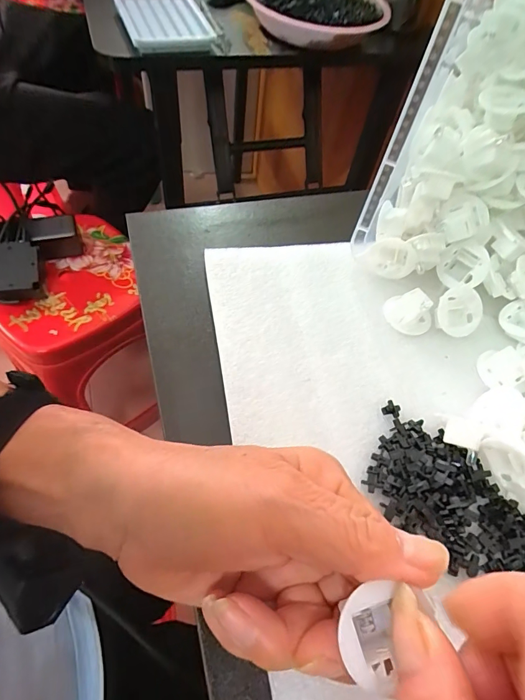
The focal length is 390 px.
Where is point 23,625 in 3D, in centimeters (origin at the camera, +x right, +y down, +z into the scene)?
(-11.0, 12.7, 18.2)

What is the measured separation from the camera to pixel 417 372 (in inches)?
9.87

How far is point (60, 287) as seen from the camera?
0.675 meters

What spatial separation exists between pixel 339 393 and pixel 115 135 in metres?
0.689

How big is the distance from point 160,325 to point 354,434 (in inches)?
5.59

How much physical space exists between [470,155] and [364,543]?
240 millimetres

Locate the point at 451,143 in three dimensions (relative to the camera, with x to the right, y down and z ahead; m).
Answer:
(0.119, -0.130, 0.249)

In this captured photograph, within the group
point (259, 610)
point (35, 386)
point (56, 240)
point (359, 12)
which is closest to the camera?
point (259, 610)

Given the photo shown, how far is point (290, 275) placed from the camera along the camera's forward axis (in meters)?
0.283

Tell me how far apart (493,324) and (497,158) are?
0.107m

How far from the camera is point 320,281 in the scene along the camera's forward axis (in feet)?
0.924

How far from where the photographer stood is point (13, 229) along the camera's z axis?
2.117 feet

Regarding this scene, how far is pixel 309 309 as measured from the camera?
26.8cm

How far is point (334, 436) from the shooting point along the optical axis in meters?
0.223

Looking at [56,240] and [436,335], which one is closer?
[436,335]

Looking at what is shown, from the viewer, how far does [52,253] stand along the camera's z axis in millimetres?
686

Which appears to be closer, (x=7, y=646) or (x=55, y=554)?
(x=55, y=554)

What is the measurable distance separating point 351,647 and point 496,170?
26.7 cm

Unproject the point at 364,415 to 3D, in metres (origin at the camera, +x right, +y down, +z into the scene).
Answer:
(0.060, 0.038, 0.232)

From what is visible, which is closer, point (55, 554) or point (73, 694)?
point (55, 554)

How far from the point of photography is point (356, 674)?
123mm

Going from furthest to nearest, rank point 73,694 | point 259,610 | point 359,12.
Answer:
1. point 359,12
2. point 73,694
3. point 259,610

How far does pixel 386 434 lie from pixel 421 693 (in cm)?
13.2
